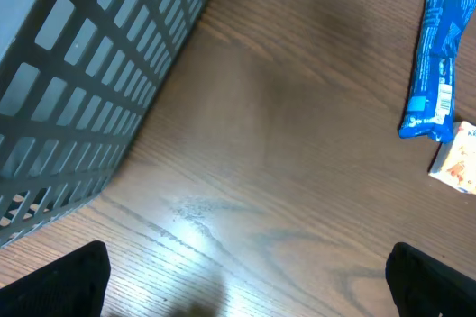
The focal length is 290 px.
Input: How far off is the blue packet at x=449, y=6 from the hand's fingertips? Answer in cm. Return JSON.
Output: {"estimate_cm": 42.1}
